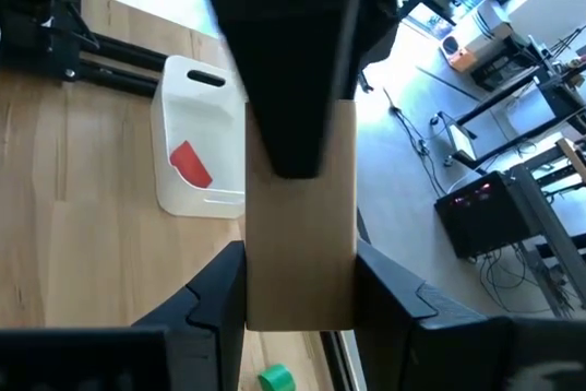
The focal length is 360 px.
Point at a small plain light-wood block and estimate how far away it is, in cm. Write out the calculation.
Position in the image: (300, 210)
Opposite edges: (247, 215), (355, 215)
Apparent span = 355 − 247 = 108 px
Actual span ≈ 2.7 cm
Distance = focal length × actual span / apparent span = 360 × 2.7 / 108 = 9.0 cm
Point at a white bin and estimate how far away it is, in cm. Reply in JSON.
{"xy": [199, 117], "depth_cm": 53.0}
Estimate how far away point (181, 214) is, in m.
0.436
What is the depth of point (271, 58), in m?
0.075
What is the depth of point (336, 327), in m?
0.092
